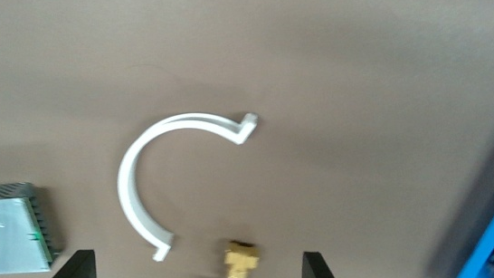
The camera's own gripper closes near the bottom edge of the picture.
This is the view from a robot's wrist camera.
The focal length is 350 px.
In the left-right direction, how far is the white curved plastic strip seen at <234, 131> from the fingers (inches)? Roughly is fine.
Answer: 1 inch right or so.
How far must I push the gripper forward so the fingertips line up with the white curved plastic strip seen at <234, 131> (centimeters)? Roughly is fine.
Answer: Roughly 19 centimeters.
